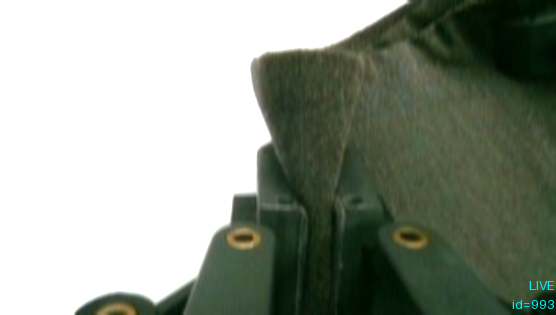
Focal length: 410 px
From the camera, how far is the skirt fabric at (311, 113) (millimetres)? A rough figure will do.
89mm.
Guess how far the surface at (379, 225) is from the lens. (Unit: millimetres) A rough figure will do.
81mm.
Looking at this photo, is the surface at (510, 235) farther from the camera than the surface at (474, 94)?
No.
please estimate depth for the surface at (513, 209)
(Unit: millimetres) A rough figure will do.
153mm.
